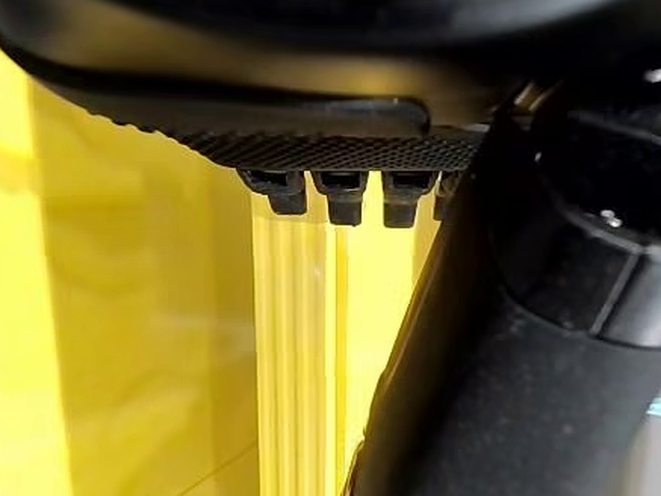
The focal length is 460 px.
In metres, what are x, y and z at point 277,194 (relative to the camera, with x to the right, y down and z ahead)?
(-0.014, -0.015, 0.132)

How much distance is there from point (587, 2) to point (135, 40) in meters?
0.05

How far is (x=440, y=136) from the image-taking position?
7.0 cm

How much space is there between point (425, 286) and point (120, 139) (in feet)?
1.79

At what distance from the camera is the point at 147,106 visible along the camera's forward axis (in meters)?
0.06

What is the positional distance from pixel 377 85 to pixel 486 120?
0.02 metres

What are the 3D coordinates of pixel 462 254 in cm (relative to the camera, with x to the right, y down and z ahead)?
(1.9, 0.1, 6.5)

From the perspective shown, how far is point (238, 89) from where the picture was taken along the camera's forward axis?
0.06m

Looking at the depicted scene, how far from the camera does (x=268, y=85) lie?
63mm

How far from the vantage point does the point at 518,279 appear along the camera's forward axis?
0.06 metres

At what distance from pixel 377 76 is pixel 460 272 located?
2.9cm

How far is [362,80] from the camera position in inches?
2.34

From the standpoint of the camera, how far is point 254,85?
2.49 inches

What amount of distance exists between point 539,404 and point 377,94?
5.0 cm

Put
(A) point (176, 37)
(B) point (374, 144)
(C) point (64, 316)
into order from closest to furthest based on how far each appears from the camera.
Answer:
(A) point (176, 37)
(B) point (374, 144)
(C) point (64, 316)

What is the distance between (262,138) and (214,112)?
0.01 metres

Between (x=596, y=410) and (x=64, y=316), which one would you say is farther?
(x=64, y=316)

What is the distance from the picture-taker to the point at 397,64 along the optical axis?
56 mm

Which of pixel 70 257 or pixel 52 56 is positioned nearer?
pixel 52 56

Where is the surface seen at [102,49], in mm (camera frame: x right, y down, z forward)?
(-27, -23, 58)

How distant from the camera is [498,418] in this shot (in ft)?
0.22

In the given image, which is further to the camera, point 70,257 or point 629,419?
point 70,257

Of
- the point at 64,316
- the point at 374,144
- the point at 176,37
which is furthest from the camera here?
the point at 64,316
